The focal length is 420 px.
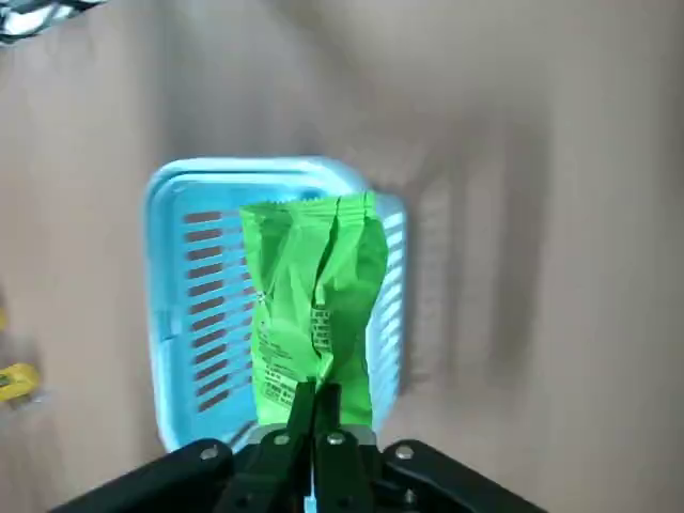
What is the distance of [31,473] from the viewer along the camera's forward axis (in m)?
1.01

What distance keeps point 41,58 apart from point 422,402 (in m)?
0.82

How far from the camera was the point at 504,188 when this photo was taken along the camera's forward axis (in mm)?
407

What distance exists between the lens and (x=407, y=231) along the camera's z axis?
45.9 cm

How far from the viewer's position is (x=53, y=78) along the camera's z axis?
0.69m

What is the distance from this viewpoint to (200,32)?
53.9cm

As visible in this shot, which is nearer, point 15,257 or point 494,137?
point 494,137

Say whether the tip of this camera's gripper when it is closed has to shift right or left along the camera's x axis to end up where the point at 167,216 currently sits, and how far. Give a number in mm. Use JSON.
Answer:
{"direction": "left", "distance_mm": 158}

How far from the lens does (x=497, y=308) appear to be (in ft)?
1.42

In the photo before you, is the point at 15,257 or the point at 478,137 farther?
the point at 15,257

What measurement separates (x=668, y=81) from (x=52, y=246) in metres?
0.95

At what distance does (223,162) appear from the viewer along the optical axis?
33.4cm

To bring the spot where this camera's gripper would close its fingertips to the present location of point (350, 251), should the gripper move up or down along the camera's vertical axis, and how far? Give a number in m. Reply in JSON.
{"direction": "up", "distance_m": 0.057}

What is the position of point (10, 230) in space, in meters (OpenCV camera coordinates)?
(-0.690, -0.058, 0.850)

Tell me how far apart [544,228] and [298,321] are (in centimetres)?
33.2

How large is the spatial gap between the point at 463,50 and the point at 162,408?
0.47 m

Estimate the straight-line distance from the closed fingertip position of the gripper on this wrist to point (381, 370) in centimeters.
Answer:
25.4

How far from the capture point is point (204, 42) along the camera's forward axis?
21.23 inches

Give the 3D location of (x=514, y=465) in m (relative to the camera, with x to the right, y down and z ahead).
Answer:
(0.189, 0.229, 0.454)

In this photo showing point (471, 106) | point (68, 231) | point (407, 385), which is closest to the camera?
point (471, 106)

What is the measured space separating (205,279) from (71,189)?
0.47m

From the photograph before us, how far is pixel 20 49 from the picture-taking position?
0.72 metres

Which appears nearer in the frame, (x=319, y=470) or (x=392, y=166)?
(x=319, y=470)

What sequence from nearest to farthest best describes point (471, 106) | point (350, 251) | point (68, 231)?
point (350, 251) → point (471, 106) → point (68, 231)

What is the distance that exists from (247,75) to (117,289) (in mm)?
447

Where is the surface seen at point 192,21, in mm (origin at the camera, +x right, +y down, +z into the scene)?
(-199, -312, 542)

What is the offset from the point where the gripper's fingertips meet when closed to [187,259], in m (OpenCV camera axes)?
(-0.149, -0.054, 0.263)
